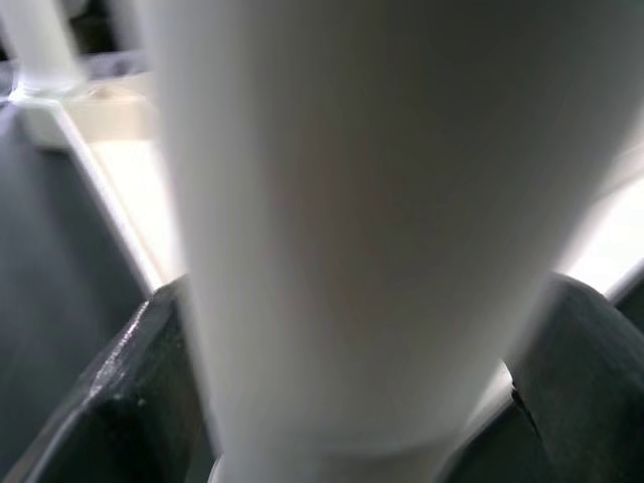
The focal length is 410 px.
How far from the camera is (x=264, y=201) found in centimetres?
5.2

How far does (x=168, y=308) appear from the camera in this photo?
0.069m

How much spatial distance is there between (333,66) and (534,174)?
0.029 m

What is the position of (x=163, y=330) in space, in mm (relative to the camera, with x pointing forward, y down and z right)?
(66, 15, -26)

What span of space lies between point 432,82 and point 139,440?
63 millimetres

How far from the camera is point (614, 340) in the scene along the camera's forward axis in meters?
0.064

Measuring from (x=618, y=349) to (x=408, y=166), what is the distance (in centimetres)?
4.8

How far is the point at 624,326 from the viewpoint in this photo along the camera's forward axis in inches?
2.61

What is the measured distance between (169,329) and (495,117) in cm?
5.7

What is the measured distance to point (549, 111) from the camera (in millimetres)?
48

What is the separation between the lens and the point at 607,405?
0.061 m

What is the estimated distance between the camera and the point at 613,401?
6.0 centimetres

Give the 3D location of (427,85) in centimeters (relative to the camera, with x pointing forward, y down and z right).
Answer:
(4.1, -1.5, 1.1)

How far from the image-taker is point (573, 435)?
0.066m

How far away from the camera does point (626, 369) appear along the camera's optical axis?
6.0 cm

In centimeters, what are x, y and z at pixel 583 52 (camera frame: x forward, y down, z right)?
(5.3, -2.4, 3.4)
